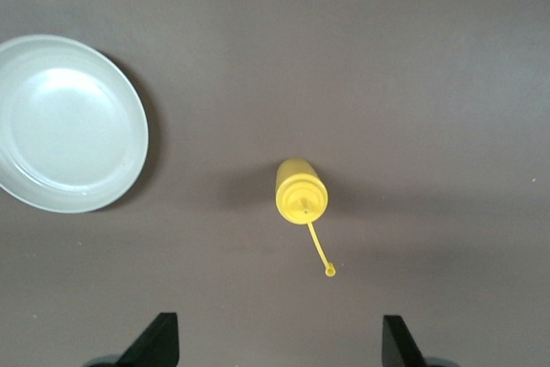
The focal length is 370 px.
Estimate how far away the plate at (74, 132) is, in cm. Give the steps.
Physical span ≈ 19.8 cm
Edges: (74, 40), (74, 212)
Apparent span = 212 - 40 = 172 px
Depth = focal length · physical span / apparent span = 370 · 19.8 / 172 = 42.6 cm
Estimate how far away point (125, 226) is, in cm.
47.4
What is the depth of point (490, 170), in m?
0.49
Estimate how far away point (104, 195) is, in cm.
44.8
